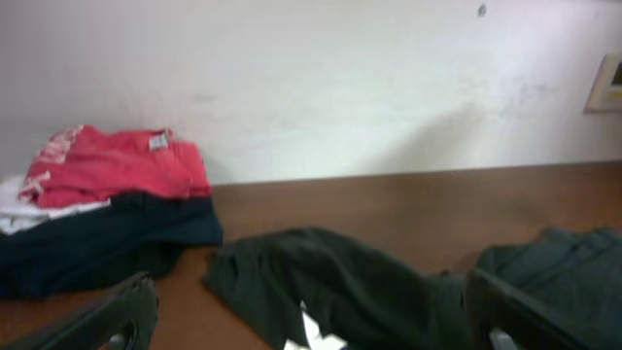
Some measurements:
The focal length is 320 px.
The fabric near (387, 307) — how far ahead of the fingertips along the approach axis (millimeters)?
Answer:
Approx. 169 millimeters.
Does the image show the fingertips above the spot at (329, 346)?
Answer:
Yep.
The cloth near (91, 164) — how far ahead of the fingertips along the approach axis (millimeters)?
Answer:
Approx. 290 millimeters.
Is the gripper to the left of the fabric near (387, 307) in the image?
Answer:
yep
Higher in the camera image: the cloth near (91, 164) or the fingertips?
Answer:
In the camera image, the cloth near (91, 164) appears higher than the fingertips.
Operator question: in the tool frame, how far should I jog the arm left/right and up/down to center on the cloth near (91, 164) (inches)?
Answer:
In the gripper's own frame, pointing the fingers straight at the cloth near (91, 164) calls for a shift of 11.0 inches to the left and 3.5 inches down.
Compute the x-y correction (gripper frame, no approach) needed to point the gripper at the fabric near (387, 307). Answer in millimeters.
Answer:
The gripper should go 81 millimeters to the right and 202 millimeters down.
